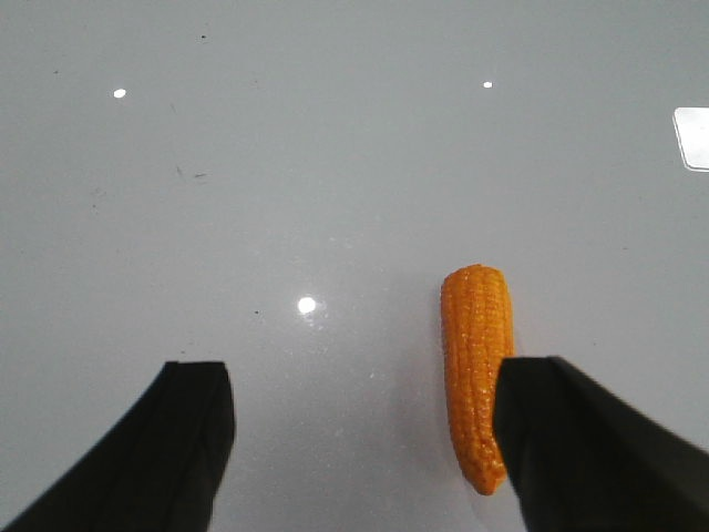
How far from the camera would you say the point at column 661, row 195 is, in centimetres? 42 centimetres.
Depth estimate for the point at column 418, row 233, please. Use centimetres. 42 centimetres.
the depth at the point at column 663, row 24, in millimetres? 548 millimetres.
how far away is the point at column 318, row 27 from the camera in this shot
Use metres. 0.60 metres.
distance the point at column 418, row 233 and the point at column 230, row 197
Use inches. 6 inches.
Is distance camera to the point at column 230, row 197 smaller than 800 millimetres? Yes.
